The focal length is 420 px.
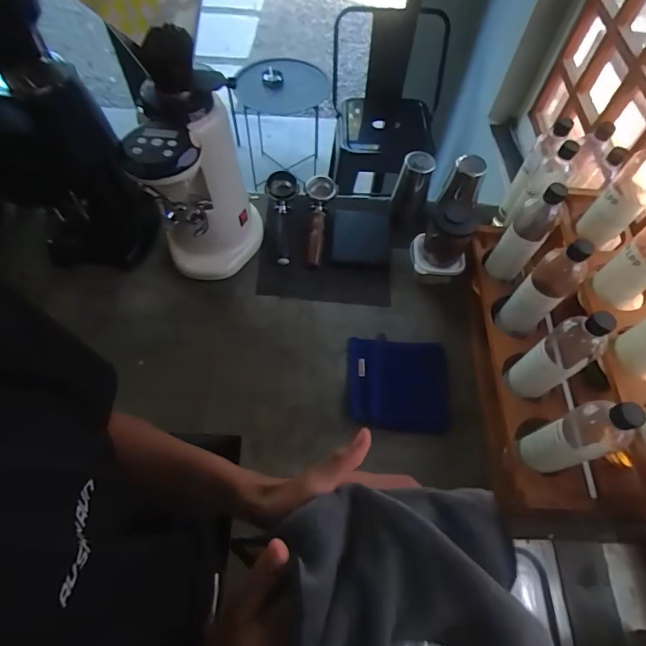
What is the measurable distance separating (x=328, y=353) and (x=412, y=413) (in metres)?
0.200

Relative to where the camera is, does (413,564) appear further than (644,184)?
No

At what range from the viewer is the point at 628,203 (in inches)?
25.65

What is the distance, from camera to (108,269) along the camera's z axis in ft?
2.920

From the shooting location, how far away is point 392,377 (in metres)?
0.798

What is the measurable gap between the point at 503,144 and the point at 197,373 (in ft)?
3.500

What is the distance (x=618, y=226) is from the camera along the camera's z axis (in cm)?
68.9

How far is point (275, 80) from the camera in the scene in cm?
197.6

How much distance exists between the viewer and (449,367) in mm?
802

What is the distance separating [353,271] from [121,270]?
504 millimetres

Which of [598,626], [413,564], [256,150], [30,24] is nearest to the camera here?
[413,564]

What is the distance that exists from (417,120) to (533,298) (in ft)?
3.247

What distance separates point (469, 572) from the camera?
279mm

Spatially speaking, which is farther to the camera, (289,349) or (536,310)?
(289,349)

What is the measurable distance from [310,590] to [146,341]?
670 millimetres

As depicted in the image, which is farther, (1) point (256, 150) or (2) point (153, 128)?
(1) point (256, 150)

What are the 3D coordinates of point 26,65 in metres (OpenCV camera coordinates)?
(-0.453, -0.393, 0.635)

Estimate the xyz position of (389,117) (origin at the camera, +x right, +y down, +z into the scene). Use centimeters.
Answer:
(22.8, -70.4, 142.1)

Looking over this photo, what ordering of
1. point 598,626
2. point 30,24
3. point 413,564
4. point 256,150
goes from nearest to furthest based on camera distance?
1. point 413,564
2. point 30,24
3. point 598,626
4. point 256,150

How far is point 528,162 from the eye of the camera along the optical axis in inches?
33.58

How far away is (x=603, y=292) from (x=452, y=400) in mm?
302

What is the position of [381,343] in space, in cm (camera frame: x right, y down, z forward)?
(11.8, 4.1, 84.4)

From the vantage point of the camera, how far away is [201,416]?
0.780 meters
